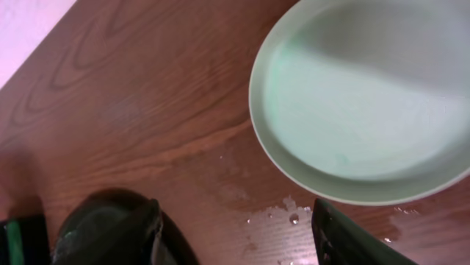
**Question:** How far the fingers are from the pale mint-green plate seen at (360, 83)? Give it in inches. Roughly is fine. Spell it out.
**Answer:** seven inches

